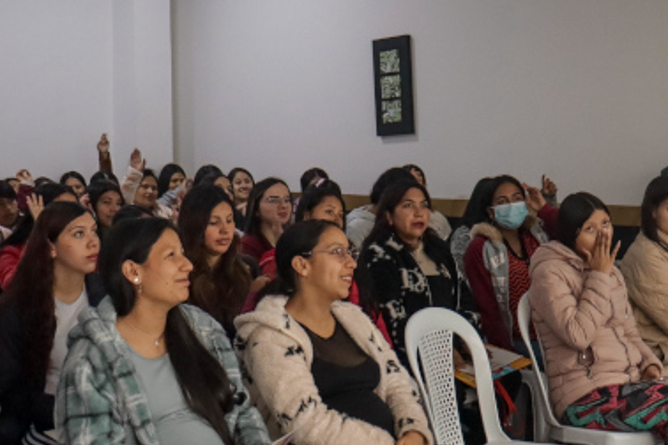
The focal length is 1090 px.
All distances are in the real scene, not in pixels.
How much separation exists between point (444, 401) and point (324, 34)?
515cm

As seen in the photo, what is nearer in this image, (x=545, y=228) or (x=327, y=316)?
(x=327, y=316)

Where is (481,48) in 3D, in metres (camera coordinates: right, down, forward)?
(0.95, -1.12, 7.00)

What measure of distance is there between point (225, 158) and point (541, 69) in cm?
324

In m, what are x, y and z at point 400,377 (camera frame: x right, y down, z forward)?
(0.18, 0.43, 2.98)

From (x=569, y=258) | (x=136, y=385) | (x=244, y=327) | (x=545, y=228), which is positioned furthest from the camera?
(x=545, y=228)

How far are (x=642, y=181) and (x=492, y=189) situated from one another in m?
1.85

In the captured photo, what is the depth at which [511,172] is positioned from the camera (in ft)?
22.5

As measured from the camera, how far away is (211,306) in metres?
3.61

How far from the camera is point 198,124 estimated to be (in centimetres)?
926

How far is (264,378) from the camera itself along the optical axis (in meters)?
2.77

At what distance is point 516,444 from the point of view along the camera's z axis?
321 cm

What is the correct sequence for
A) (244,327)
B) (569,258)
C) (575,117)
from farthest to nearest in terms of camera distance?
(575,117) → (569,258) → (244,327)

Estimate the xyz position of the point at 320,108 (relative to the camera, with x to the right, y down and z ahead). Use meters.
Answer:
(-0.10, -0.86, 8.19)

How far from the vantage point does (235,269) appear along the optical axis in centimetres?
379

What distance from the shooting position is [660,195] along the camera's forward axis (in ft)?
13.0

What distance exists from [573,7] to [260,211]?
286 cm

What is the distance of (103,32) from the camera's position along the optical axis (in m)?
9.12

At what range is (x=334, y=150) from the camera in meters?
8.10

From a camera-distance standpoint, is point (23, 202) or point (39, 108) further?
point (39, 108)

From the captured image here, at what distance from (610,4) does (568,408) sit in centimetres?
346

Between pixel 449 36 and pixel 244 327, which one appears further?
pixel 449 36

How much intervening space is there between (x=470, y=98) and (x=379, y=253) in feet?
10.8
